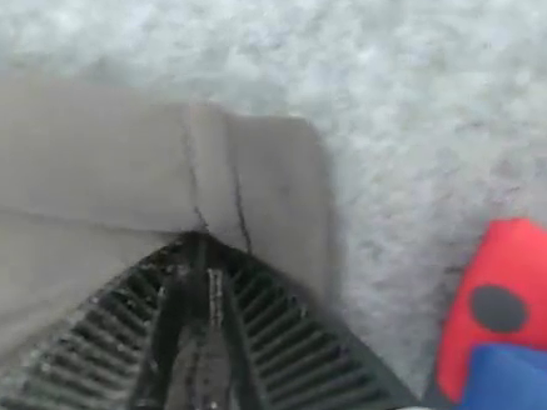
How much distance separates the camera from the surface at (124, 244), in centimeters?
~11.3 cm
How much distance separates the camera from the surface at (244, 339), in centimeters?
~10.1 cm
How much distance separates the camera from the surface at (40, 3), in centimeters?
~9.4 cm
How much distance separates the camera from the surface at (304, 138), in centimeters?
~10.4 cm
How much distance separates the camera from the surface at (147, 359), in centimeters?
~9.5 cm
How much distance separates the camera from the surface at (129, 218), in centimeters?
~11.0 cm
